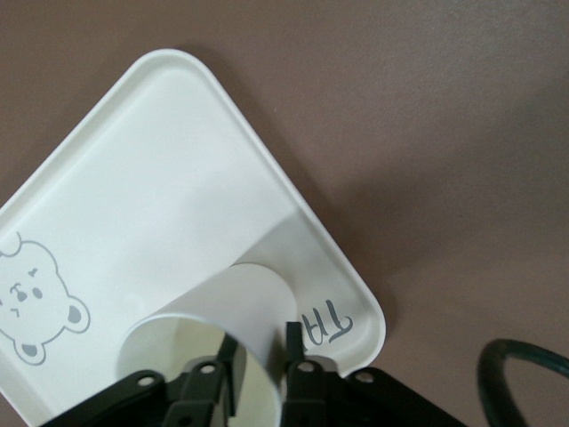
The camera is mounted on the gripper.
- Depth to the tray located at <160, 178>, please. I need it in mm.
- 213 mm
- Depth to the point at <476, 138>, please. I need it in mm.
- 172 mm
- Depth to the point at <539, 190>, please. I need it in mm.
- 171 mm
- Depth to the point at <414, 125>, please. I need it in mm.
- 177 mm
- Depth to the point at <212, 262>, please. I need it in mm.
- 218 mm
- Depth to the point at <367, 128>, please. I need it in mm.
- 182 mm
